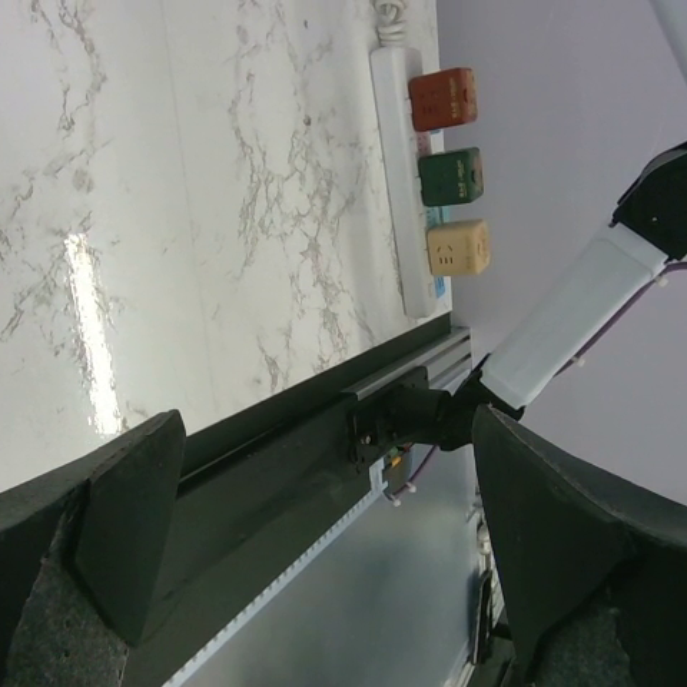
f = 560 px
**Where along the depth axis is the green cube at (452, 175), counting from the camera?
A: 1.183 m B: 0.623 m**
B

**Could you tell me the width of the beige cube at (458, 244)?
A: 0.073 m B: 0.035 m**
A

**how wide is the green cube at (452, 175), more than 0.1 m?
A: Yes B: No**
B

**Give me the range from the camera to the white power strip at (395, 65).
A: 0.594 m B: 0.132 m C: 0.062 m D: 0.280 m**
A

**What is the distance between the camera and the beige cube at (458, 244)?
A: 2.738 m B: 1.332 m C: 0.315 m D: 0.648 m**
D

